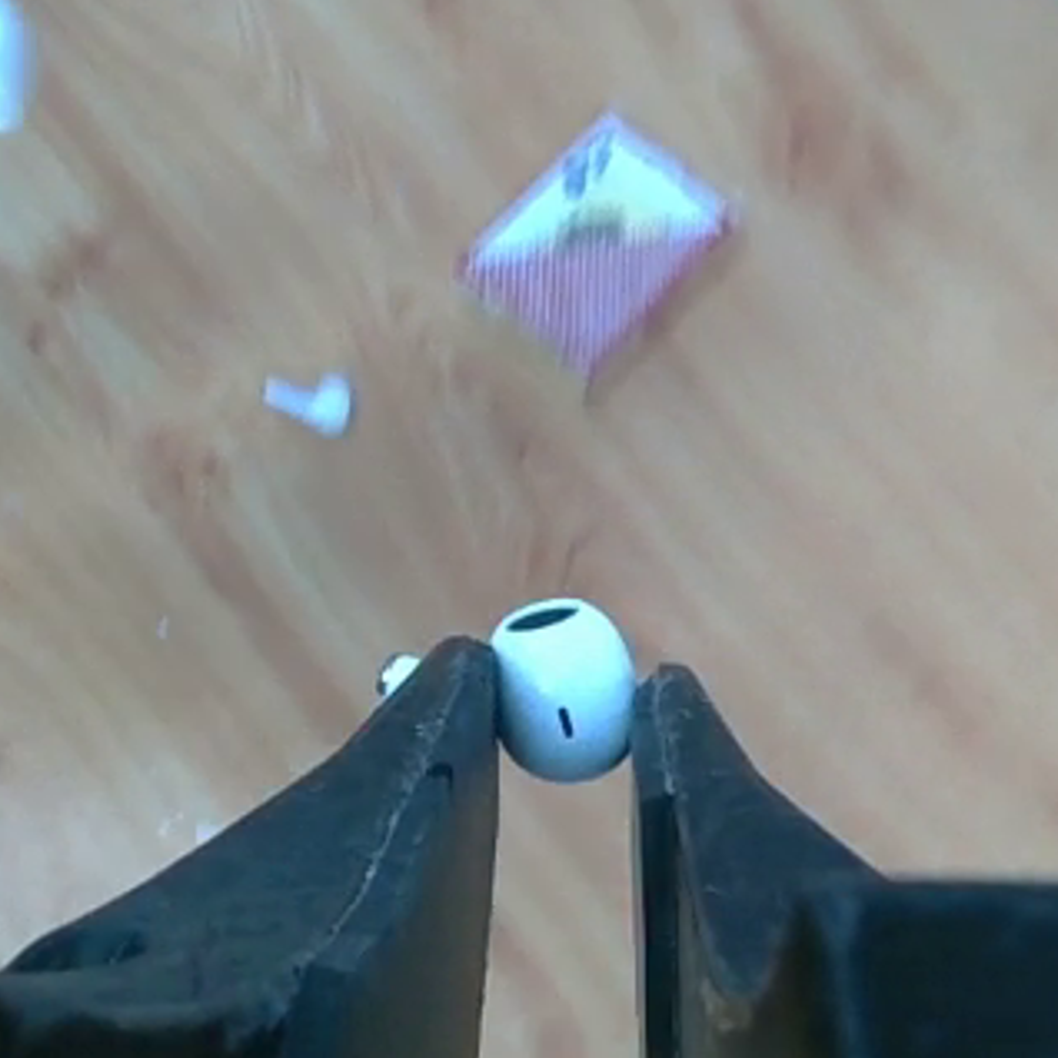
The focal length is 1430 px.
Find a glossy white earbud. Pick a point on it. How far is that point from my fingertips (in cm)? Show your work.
Where the fingertips would meet: at (563, 684), depth ≈ 14.9 cm
Glossy white earbud: at (567, 673), depth ≈ 14.1 cm
Forward = object depth - fingertip depth = 14.1 - 14.9 = -0.8 cm
Right of the fingertips ≈ 0.1 cm
Down from the fingertips ≈ -0.2 cm
Straight-line distance = √(forward² + right² + down²) = √((-0.8)² + 0.1² + (-0.2)²) = 0.8 cm
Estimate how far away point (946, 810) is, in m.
0.50
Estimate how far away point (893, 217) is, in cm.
57.5
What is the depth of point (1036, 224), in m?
0.58
